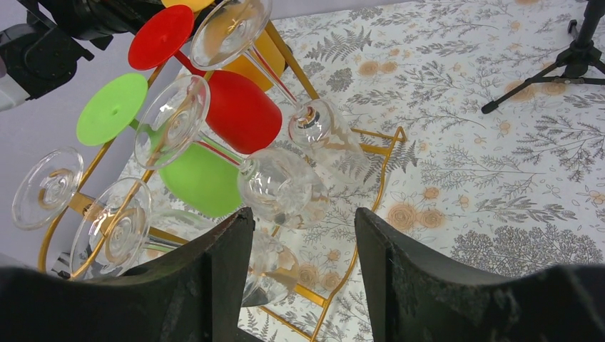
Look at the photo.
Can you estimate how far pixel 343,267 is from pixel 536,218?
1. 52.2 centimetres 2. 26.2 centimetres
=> 2.
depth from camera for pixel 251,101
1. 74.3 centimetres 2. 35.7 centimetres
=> 2.
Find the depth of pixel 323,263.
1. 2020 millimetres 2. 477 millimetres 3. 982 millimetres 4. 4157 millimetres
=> 2.
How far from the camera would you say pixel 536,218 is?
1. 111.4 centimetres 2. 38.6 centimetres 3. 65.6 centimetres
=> 2.
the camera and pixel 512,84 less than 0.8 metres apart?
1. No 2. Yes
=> 2.
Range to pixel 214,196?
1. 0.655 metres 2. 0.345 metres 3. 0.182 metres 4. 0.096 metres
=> 2.
